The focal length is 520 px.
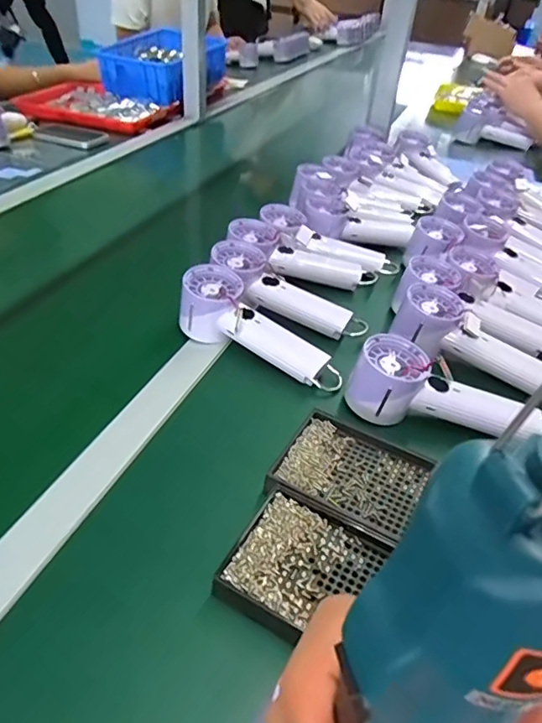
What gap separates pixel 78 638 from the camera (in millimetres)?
405

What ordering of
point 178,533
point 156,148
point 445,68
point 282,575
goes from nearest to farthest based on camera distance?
1. point 282,575
2. point 178,533
3. point 156,148
4. point 445,68

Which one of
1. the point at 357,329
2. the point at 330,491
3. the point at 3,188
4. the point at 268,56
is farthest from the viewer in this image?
the point at 268,56

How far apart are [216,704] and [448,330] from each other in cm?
41.5

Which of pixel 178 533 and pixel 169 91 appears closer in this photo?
pixel 178 533

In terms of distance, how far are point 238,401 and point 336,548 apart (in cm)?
21.7

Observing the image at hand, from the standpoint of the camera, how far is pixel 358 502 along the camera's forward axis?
15.82 inches

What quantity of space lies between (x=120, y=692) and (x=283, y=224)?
54.4 centimetres

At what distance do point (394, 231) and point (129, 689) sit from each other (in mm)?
639

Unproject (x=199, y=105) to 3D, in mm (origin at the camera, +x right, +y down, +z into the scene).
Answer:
(-161, -577, 1160)

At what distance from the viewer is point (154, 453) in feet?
1.734

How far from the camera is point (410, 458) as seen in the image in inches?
17.23

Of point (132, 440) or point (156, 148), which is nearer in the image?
point (132, 440)

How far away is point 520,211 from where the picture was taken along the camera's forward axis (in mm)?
786

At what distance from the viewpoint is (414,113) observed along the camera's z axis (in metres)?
2.463

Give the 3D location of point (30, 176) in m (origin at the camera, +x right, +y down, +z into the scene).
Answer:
(-0.406, -0.312, 0.871)

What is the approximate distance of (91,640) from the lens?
41.0 centimetres

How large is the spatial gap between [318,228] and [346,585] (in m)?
0.478

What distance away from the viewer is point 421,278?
2.001ft

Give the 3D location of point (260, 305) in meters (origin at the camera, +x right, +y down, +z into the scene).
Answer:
(-0.012, -0.064, 0.595)

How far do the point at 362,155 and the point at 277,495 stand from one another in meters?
0.703

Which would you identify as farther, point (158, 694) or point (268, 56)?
point (268, 56)

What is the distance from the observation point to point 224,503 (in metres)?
0.532
